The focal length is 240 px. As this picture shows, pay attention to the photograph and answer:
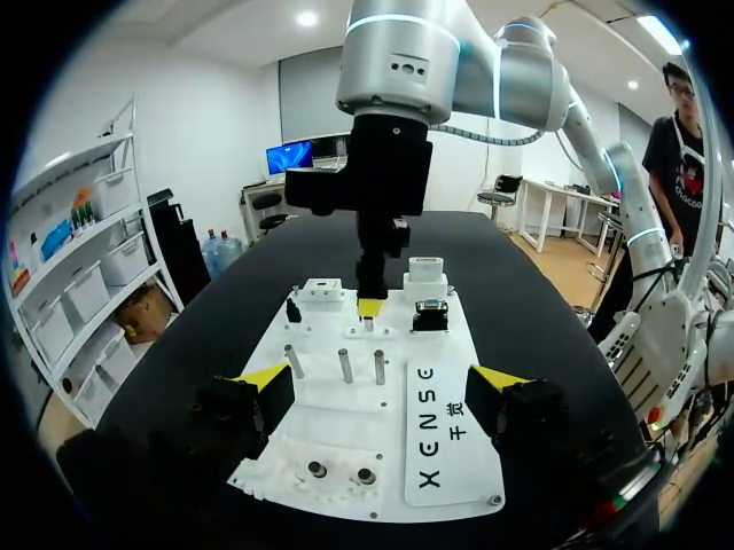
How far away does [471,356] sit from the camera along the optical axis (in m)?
0.234

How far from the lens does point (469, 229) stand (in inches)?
24.18

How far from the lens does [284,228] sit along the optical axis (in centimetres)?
71.2

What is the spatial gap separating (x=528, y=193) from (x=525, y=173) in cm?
26.0

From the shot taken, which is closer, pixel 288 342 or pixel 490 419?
pixel 490 419

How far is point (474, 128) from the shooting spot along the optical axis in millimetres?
2416

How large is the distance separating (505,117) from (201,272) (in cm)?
188.6

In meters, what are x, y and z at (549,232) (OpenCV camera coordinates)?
(2.380, -0.667, 2.693)

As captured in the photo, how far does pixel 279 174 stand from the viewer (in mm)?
2736

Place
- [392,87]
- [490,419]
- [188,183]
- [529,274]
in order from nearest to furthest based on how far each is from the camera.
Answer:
[490,419], [392,87], [529,274], [188,183]

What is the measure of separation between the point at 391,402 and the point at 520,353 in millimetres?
154

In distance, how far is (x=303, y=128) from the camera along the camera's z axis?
2770 millimetres

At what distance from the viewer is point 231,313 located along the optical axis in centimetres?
32.8

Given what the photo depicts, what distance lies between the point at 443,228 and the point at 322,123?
303.8 centimetres

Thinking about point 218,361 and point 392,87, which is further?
point 218,361

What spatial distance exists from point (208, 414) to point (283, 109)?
12.440 feet

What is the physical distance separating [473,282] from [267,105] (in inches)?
137.83

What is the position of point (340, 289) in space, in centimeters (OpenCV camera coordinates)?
(-5.4, 1.3, 34.2)

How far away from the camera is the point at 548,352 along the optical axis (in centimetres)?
22.2

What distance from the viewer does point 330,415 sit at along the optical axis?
0.181 metres

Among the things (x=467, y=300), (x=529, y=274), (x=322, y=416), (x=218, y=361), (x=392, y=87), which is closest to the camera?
(x=392, y=87)

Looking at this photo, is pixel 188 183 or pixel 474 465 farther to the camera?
pixel 188 183

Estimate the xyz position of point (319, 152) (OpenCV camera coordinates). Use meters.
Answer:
(-0.804, -1.738, 2.912)
